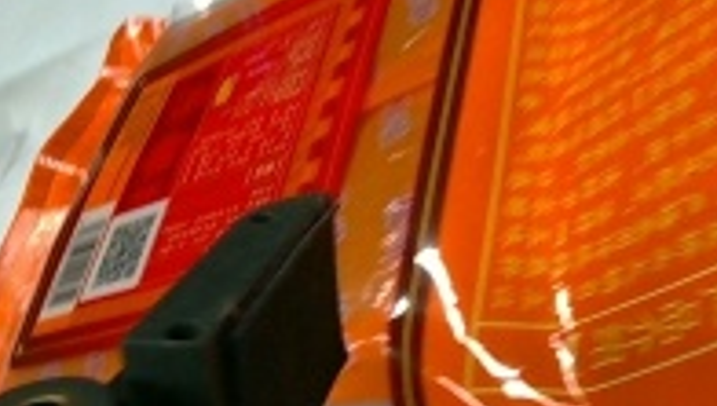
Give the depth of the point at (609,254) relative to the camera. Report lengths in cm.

Around 11.9 cm

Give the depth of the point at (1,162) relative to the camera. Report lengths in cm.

Around 39.4 cm

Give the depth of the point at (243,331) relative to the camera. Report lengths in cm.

Around 7.9 cm

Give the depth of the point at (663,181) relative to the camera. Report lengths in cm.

Around 11.5 cm

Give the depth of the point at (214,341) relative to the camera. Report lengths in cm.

Around 7.6 cm

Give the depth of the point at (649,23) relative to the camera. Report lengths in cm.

Around 13.7 cm

